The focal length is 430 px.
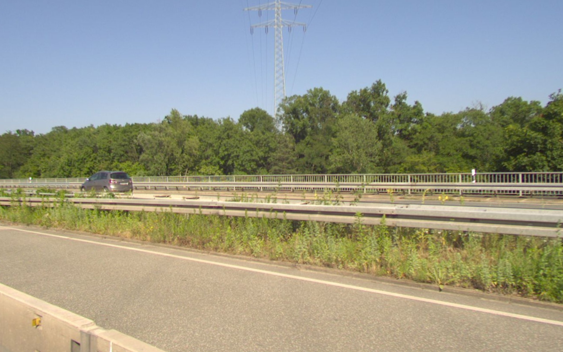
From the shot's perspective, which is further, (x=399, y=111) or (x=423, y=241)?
(x=399, y=111)

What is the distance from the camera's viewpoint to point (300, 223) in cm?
829

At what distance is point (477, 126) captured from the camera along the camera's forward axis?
7054 centimetres

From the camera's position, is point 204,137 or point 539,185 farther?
point 204,137

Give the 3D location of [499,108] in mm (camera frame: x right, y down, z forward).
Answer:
(35602, -10862, 73774)

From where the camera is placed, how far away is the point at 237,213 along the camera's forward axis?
30.3 ft

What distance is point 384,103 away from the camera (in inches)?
3111

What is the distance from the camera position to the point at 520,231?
6169 millimetres

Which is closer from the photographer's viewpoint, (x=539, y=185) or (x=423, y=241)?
(x=423, y=241)

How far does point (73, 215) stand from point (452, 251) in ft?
34.6

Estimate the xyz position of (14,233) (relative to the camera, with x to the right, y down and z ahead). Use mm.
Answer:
(-8090, 1708, 12448)

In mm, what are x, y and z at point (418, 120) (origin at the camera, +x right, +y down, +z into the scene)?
(23970, -9610, 78417)

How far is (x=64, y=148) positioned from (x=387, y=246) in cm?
8105

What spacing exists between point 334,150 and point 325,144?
214 cm

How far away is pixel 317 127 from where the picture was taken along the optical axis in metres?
76.6

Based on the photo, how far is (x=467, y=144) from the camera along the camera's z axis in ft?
226

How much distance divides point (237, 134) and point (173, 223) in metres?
60.5

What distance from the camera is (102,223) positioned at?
10.6m

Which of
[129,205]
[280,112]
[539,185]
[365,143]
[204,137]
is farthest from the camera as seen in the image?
[280,112]

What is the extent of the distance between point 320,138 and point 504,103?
30.9 m

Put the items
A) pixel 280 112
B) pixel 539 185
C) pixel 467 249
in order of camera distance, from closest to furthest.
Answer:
1. pixel 467 249
2. pixel 539 185
3. pixel 280 112

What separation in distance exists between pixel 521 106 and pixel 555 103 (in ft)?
193

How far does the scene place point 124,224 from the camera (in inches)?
440
